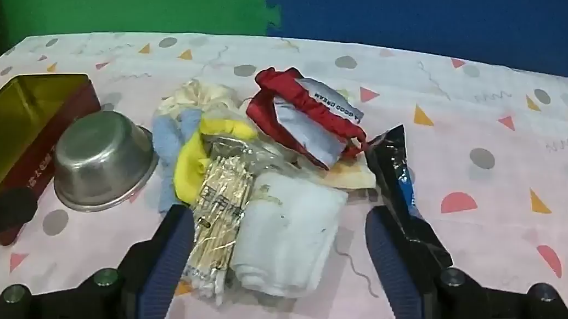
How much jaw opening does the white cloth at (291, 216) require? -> approx. 5.8 centimetres
